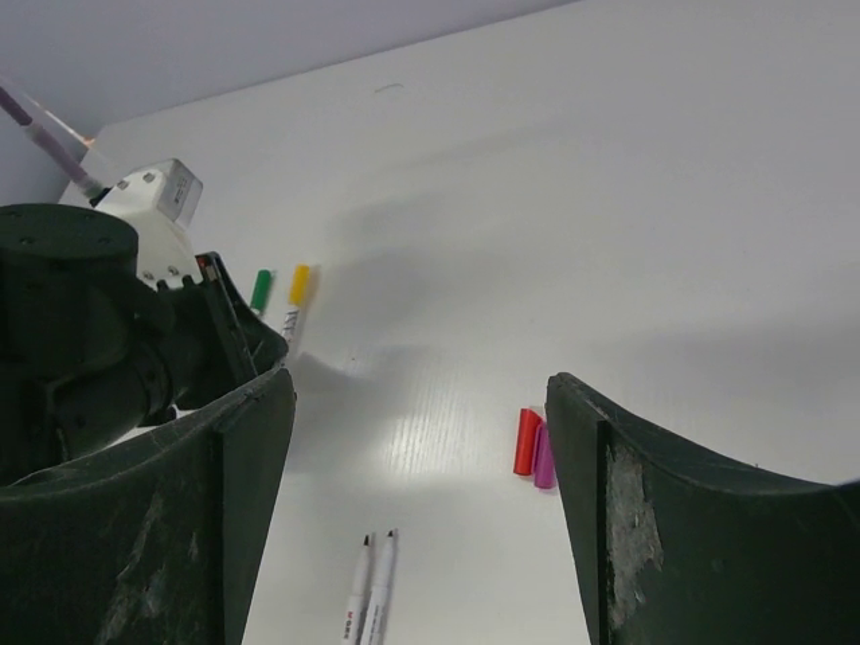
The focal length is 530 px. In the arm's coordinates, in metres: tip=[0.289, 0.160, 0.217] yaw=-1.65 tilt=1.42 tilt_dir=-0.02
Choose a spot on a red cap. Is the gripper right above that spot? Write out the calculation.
Red cap: at (530, 419)
Where the gripper would land: (562, 508)
Offset right in the image: about -0.012 m
Offset up in the image: about 0.055 m
Image right, in the arm's axes = (cos(yaw), sin(yaw)) = (cos(-1.65), sin(-1.65)) = (-0.079, -0.997)
Image up, in the arm's axes = (-sin(yaw), cos(yaw)) = (0.997, -0.079)
Move = offset right * image right + offset up * image up = -0.012 * (-0.079, -0.997) + 0.055 * (0.997, -0.079) = (0.056, 0.008) m
New position = tip + move = (0.289, 0.160) + (0.056, 0.008) = (0.345, 0.168) m
Distance to move = sqrt(0.056^2 + 0.008^2) = 0.057 m
Lined up (within 0.02 m)? 0.057 >= 0.02, so no
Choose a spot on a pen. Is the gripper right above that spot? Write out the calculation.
Pen: at (363, 570)
Where the gripper would land: (562, 508)
Offset right in the image: about -0.130 m
Offset up in the image: about -0.030 m
Image right, in the arm's axes = (cos(yaw), sin(yaw)) = (cos(-1.65), sin(-1.65)) = (-0.079, -0.997)
Image up, in the arm's axes = (-sin(yaw), cos(yaw)) = (0.997, -0.079)
Move = offset right * image right + offset up * image up = -0.130 * (-0.079, -0.997) + (-0.030) * (0.997, -0.079) = (-0.020, 0.132) m
New position = tip + move = (0.289, 0.160) + (-0.020, 0.132) = (0.269, 0.292) m
Distance to move = sqrt((-0.020)^2 + 0.132^2) = 0.134 m
Lined up (within 0.02 m)? 0.134 >= 0.02, so no
